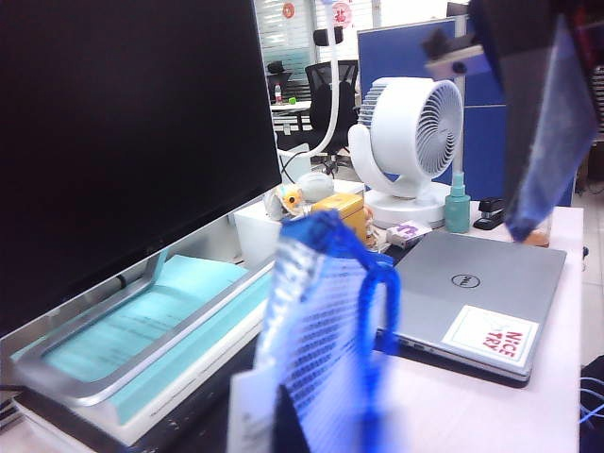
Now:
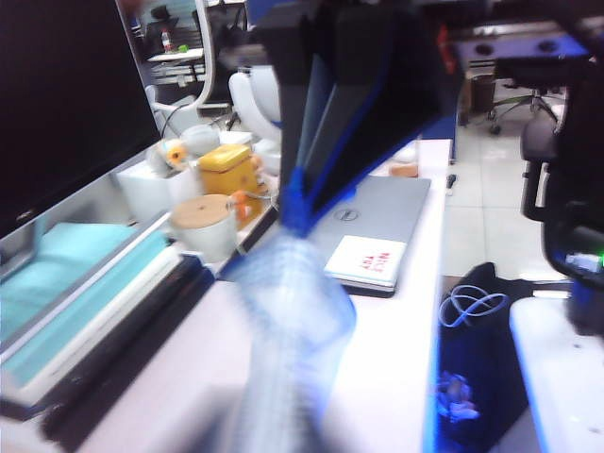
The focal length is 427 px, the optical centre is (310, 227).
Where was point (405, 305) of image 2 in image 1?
[542, 400]
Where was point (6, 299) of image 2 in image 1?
[120, 327]
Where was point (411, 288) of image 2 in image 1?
[548, 379]
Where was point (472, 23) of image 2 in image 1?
moved
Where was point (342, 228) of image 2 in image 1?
[460, 296]
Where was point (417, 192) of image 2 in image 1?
[551, 265]
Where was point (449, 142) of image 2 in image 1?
[582, 210]
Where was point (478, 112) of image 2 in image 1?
[595, 180]
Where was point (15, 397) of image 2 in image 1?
[115, 434]
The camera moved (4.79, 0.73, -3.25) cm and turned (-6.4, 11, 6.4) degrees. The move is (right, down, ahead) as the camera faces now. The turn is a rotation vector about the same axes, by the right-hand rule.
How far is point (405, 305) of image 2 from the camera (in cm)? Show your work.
In image 1: (542, 400)
Lens distortion: small
With the camera's turn undone = (542, 400) rotated by (6.4, -11, -6.4) degrees = (452, 316)
Disparity in x = 452 - 405 = 47 px
Pixels from centre = 452 - 310 = 142 px
Depth = (focal length * move right - pixels from centre * move ahead) / disparity = (427 * 4.79 - 142 * (-3.25)) / 47 = (2045.33 - (-461.5)) / 47 = 2506.83 / 47 = 53.3 cm
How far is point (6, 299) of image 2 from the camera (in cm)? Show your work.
In image 1: (120, 327)
Lens distortion: small
With the camera's turn undone = (120, 327) rotated by (6.4, -11, -6.4) degrees = (29, 313)
Disparity in x = 29 - 6 = 23 px
Pixels from centre = 29 - 310 = -281 px
Depth = (focal length * move right - pixels from centre * move ahead) / disparity = (427 * 4.79 - (-281) * (-3.25)) / 23 = (2045.33 - 913.25) / 23 = 1132.08 / 23 = 49.2 cm
